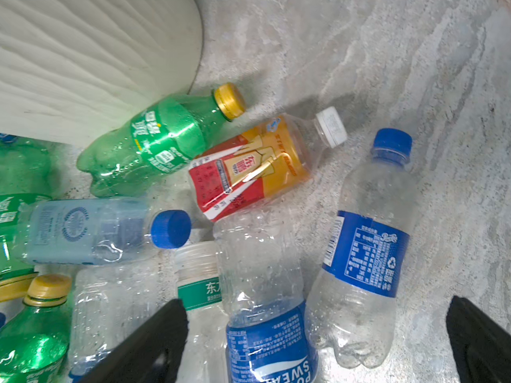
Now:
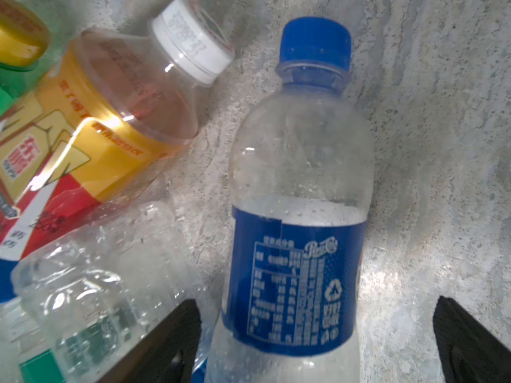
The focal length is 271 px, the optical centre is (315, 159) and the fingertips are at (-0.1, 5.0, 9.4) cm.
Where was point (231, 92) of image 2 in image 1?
[334, 155]
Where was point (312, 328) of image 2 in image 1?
[379, 278]
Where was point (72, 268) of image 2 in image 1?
[247, 227]
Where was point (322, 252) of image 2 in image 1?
[389, 240]
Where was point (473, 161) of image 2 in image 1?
[474, 223]
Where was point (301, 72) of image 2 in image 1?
[385, 153]
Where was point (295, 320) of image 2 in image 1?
[371, 271]
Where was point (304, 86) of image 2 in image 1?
[385, 160]
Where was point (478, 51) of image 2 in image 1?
[480, 161]
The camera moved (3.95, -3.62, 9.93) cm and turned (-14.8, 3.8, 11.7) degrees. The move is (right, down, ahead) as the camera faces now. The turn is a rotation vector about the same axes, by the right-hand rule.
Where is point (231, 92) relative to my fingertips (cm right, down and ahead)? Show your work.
Match in image 1: (334, 155)
Lens distortion: small
Without the rotation = (334, 155) rotated by (14.8, -3.8, -11.7) degrees = (308, 82)
Shift in x = 308 - 231 = 77 px
Pixels from centre = 308 - 315 = -7 px
Depth = (focal length * move right - pixels from centre * move ahead) / shift = (271 * 3.95 - (-7) * 9.93) / 77 = (1070.45 - (-69.51)) / 77 = 1139.96 / 77 = 14.8 cm
Right of the camera ≈ -4.6 cm
Down from the camera ≈ -3.4 cm
From the fingertips = (right, down, depth) - fingertips = (-4.6, -3.4, 14.8) - (-0.1, 5.0, 9.4) = (-4.5, -8.4, 5.4) cm
Between the fingers? no
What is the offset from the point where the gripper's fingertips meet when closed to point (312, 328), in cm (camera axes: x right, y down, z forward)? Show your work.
Match in image 1: (379, 278)
Lens distortion: small
Without the rotation = (379, 278) rotated by (14.8, -3.8, -11.7) degrees = (371, 189)
Shift in y = 189 - 328 = -139 px
Pixels from centre = 189 - 159 = 30 px
Depth = (focal length * move down - pixels from centre * move ahead) / shift = (271 * (-3.62) - 30 * 9.93) / (-139) = (-981.02 - 297.9) / (-139) = -1278.92 / (-139) = 9.2 cm
Right of the camera ≈ -0.1 cm
Down from the camera ≈ 5.4 cm
From the fingertips = (right, down, depth) - fingertips = (-0.1, 5.4, 9.2) - (-0.1, 5.0, 9.4) = (0.0, 0.4, -0.2) cm
Between the fingers? yes
